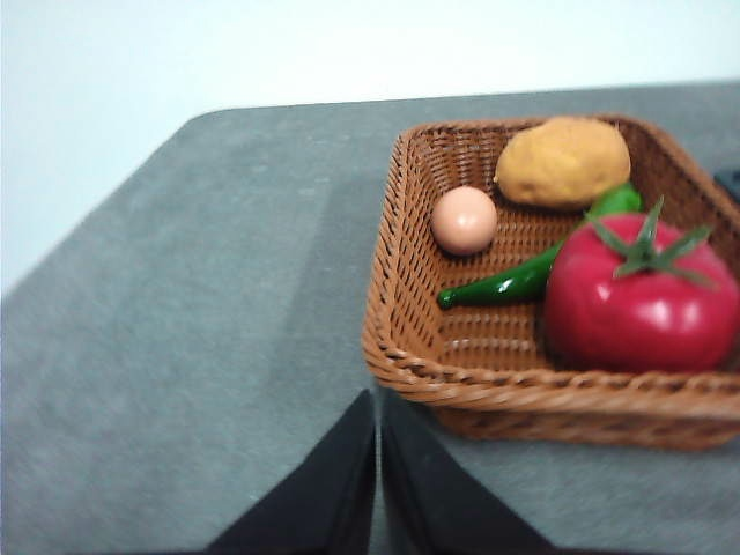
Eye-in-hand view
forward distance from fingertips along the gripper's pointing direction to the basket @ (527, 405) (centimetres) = 5.9
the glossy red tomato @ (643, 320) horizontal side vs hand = right
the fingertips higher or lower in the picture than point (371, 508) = higher
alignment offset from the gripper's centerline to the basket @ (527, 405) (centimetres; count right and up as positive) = +5.4, -4.0
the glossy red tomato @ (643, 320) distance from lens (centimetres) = 21.0
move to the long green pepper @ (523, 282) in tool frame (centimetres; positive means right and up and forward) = +8.1, -3.7, +17.5
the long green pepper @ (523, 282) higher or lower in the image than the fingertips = higher
